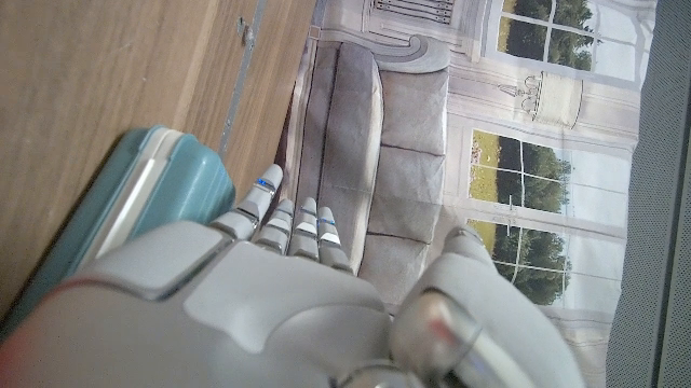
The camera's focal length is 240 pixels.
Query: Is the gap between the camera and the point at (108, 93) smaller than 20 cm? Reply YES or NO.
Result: YES
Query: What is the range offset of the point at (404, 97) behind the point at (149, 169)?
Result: 42.2 cm
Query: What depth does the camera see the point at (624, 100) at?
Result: 60.9 cm
